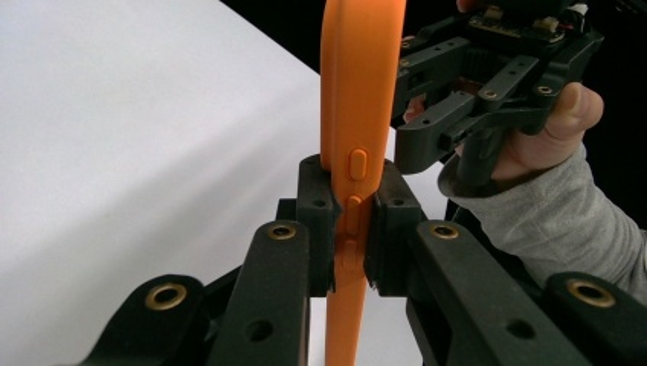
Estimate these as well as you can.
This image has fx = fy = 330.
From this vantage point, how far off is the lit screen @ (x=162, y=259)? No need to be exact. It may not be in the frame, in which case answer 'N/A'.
N/A
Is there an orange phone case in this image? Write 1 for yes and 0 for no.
1
